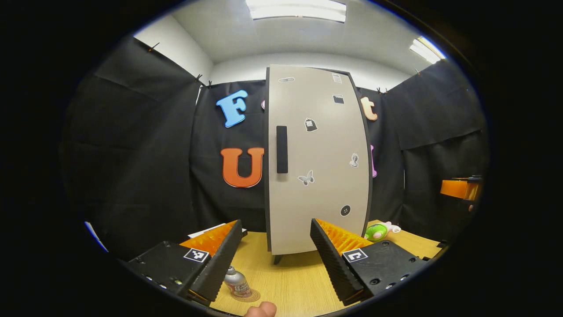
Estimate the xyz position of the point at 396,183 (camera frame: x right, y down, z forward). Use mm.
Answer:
(951, 221, 846)

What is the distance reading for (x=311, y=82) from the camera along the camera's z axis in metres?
0.445

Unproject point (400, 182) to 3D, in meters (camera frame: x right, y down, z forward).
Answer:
(0.996, 0.221, 0.840)

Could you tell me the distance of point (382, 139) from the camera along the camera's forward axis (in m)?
0.947

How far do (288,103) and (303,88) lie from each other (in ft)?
0.316

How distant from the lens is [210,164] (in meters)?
0.862

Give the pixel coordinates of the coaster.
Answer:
(252,297)

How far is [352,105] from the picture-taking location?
1.481 feet

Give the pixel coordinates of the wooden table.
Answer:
[294,281]

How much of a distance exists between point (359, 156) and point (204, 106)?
1101mm

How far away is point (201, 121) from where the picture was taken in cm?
89.0

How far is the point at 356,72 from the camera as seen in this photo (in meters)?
1.238

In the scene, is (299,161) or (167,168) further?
(167,168)

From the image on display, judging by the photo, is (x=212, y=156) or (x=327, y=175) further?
(x=212, y=156)

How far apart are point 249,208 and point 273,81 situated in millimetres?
792

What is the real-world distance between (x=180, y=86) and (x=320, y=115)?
3.408ft

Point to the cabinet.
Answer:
[319, 163]

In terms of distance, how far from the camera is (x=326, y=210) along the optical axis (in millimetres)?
393

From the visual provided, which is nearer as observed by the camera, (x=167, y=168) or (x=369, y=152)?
(x=369, y=152)

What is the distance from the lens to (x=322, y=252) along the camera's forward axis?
0.095m
